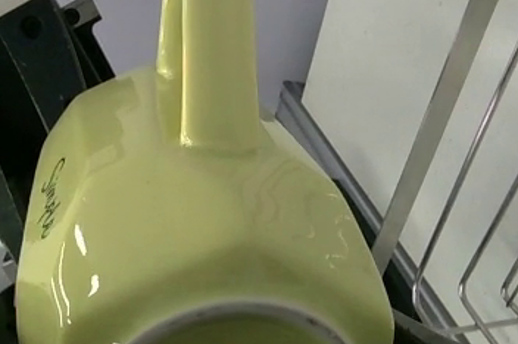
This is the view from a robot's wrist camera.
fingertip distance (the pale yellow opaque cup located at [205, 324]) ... 6.3 centimeters
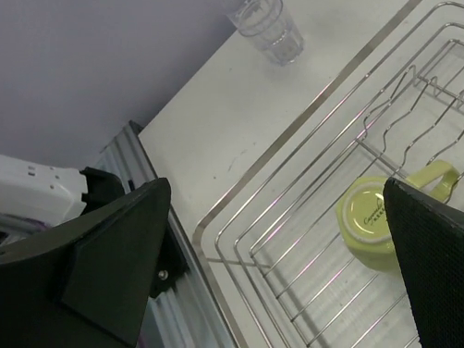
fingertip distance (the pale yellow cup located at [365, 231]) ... 15.0 centimeters
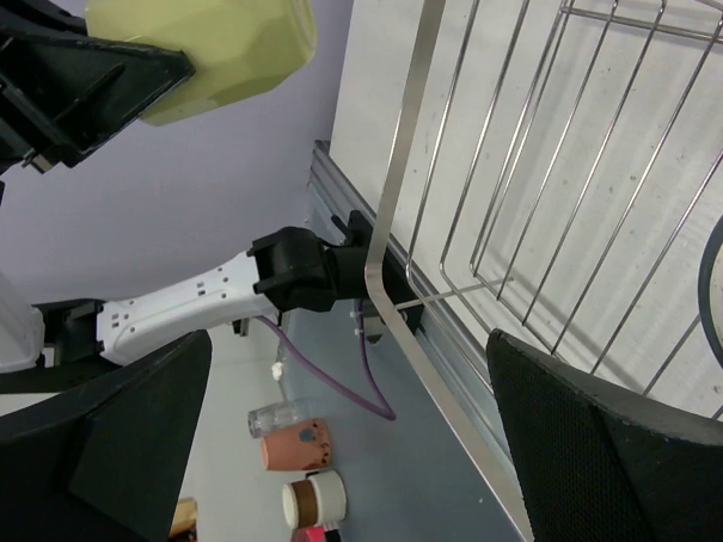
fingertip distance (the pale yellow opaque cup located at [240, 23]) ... 17.8 centimeters
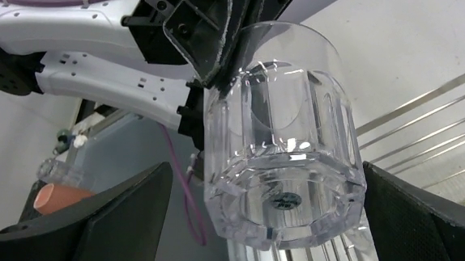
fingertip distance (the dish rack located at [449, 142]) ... 34.4 centimeters
